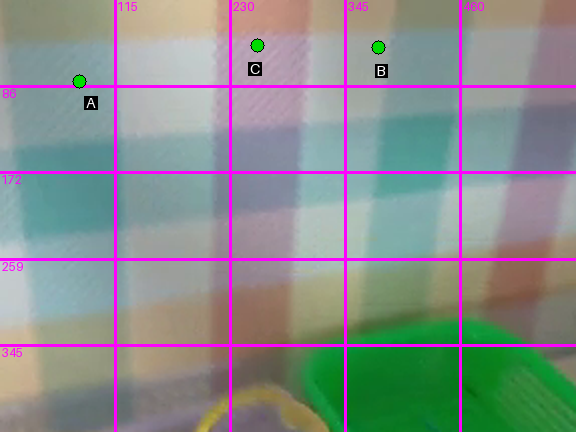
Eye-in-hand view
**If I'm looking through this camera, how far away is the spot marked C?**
about 0.71 meters

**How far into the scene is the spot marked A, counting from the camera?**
about 0.66 meters

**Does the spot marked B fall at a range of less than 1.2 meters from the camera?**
yes

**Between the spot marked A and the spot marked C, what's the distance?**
about 0.16 meters

